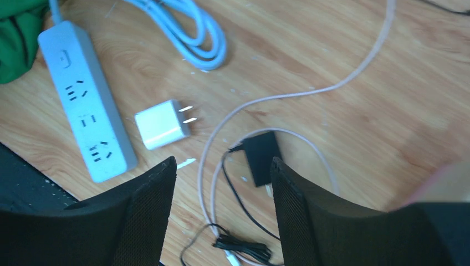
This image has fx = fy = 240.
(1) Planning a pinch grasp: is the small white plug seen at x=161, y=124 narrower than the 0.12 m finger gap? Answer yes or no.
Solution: yes
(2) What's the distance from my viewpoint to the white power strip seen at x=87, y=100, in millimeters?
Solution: 249 mm
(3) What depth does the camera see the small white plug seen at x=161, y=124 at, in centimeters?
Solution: 24 cm
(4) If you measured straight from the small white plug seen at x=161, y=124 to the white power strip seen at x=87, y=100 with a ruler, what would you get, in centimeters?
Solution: 8 cm
